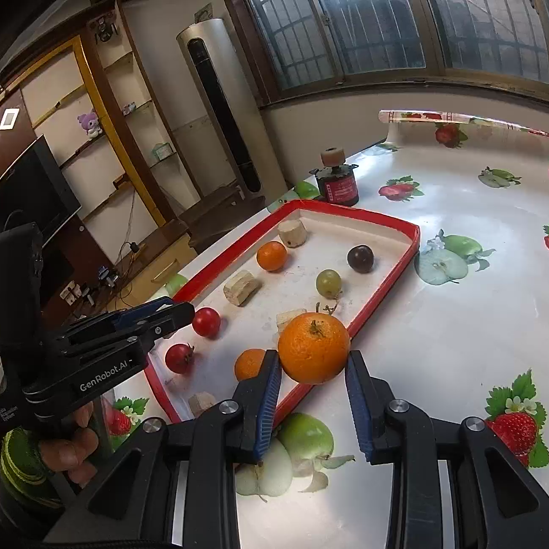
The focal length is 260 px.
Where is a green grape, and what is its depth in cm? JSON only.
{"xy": [329, 283], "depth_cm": 24.7}
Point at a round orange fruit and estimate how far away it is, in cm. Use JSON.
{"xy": [246, 366], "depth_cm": 19.6}
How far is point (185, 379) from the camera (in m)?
0.236
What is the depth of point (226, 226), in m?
1.108
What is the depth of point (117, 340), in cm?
12.2
